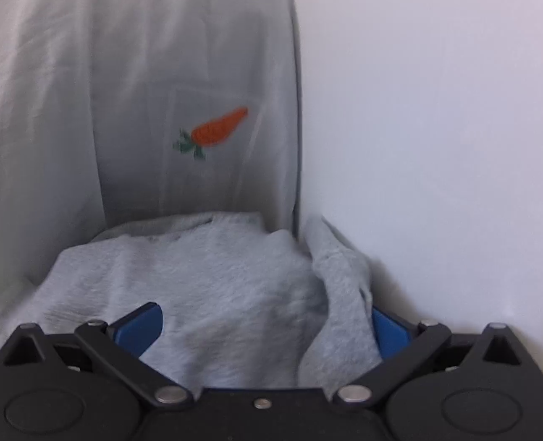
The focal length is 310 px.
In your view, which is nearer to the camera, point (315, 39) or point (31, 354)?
point (31, 354)

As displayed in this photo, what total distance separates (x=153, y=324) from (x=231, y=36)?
217 millimetres

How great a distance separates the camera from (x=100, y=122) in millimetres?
227

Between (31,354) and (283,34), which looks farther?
(283,34)

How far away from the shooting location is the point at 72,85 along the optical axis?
200mm

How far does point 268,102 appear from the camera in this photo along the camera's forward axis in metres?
0.256

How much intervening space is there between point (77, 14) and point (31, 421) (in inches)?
10.37

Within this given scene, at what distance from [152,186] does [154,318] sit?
181 millimetres

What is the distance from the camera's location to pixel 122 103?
8.81 inches

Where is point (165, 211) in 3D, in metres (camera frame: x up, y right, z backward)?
(0.009, -0.101, -0.287)

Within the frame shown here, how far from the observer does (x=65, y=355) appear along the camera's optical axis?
72mm

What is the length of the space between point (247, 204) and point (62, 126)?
0.615 feet

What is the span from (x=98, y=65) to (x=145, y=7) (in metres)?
0.059

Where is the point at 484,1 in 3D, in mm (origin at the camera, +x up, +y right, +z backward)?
(93, 90, -84)

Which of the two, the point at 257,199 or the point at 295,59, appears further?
the point at 257,199

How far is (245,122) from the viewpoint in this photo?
0.858 ft

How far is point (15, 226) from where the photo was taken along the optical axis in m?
0.227

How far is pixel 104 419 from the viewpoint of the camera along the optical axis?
4.3cm

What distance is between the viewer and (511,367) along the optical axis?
5.3 cm

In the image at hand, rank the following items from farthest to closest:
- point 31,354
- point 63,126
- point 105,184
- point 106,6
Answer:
point 105,184, point 63,126, point 106,6, point 31,354

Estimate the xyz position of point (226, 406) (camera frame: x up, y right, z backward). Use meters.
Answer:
(-0.036, -0.009, -0.052)

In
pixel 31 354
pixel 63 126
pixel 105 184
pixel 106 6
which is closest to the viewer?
pixel 31 354

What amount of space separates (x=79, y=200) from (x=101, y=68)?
12.3cm
